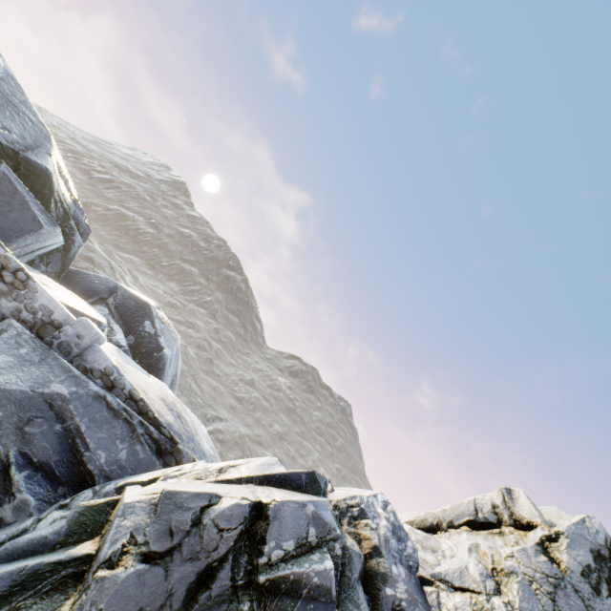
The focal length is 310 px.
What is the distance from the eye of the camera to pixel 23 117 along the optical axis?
488 inches

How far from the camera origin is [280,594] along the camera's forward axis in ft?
12.1

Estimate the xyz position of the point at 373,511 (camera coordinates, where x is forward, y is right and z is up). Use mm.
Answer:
(5539, 1238, -3730)

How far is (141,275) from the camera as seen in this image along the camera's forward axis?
65.2m

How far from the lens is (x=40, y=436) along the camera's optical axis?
5.70 metres

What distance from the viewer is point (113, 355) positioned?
1167cm

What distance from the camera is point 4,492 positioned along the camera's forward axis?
201 inches

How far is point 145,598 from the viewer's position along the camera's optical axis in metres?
3.28

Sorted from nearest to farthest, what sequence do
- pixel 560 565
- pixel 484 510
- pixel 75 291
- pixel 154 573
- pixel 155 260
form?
pixel 154 573 → pixel 560 565 → pixel 484 510 → pixel 75 291 → pixel 155 260

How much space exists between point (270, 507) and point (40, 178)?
607 inches

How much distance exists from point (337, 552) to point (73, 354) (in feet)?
23.2

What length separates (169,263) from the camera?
255 ft

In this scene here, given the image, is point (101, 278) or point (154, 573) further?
point (101, 278)

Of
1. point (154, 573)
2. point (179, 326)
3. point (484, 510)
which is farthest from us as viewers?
point (179, 326)

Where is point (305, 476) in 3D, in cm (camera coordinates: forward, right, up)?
(547, 1, -307)

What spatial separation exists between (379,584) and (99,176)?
315 ft

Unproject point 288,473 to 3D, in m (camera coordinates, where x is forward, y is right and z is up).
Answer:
(5.47, -0.30, -3.00)

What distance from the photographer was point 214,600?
348 centimetres

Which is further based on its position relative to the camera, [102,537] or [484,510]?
[484,510]

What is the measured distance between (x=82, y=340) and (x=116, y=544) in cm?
526

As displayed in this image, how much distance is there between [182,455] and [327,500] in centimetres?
409

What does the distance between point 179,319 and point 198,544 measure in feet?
194

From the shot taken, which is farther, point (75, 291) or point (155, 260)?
point (155, 260)
